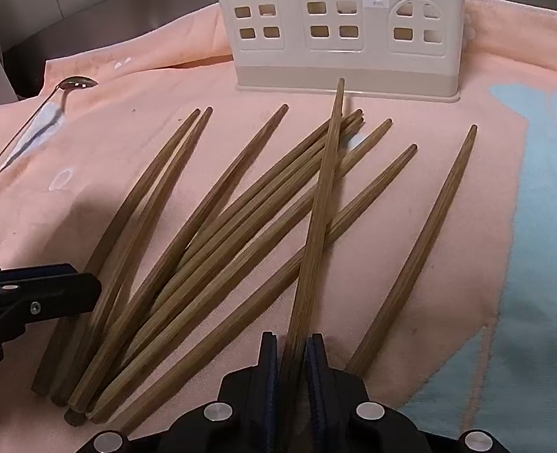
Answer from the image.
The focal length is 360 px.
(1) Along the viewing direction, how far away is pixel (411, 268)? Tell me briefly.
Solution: Looks like 141 mm.
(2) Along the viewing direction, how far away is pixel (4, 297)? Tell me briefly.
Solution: Looks like 103 mm.
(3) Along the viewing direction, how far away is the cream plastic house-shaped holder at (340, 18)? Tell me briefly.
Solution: Looks like 223 mm.
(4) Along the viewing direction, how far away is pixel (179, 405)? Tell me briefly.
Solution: Looks like 117 mm.
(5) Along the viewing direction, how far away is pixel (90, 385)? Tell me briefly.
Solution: Looks like 119 mm.
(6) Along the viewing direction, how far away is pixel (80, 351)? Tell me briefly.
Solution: Looks like 131 mm.
